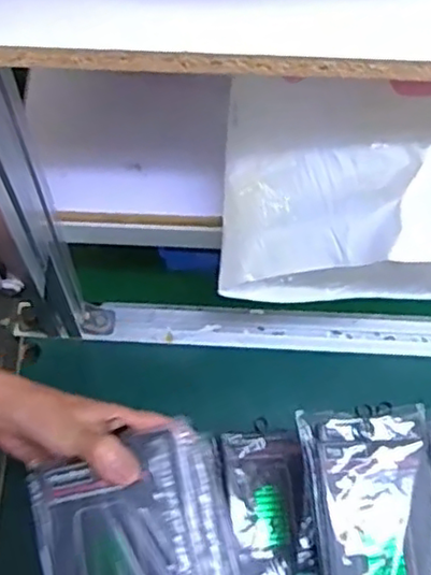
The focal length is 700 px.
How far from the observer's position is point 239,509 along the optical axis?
24.34 inches

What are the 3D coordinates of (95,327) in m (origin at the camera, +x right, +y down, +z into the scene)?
(-0.134, 0.041, 0.766)

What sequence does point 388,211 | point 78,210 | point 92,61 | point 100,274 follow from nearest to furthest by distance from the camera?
point 92,61
point 388,211
point 78,210
point 100,274

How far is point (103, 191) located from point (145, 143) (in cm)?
5.5

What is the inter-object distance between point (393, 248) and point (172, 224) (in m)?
0.205

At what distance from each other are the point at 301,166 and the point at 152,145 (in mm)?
148

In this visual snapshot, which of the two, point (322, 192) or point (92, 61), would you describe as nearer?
point (92, 61)

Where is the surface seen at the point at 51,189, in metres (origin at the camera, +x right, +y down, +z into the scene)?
(-0.142, -0.085, 0.583)

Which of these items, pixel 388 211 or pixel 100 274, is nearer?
pixel 388 211

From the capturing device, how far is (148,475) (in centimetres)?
46.4

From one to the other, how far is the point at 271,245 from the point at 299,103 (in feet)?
0.341

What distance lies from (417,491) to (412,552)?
0.131 ft

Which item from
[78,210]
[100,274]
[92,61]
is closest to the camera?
[92,61]

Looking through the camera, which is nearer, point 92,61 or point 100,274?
point 92,61

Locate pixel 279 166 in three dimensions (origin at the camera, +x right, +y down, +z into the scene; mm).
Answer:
(46, -90, 506)

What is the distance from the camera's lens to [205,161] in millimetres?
577

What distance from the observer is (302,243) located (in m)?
0.496

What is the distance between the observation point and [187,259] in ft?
2.458

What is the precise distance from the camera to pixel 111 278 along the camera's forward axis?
2.600ft

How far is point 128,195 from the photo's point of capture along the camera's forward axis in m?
0.583

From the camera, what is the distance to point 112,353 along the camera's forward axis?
789 mm

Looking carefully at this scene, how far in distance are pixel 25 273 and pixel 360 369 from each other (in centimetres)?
43.1

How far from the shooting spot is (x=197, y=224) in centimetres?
58.9
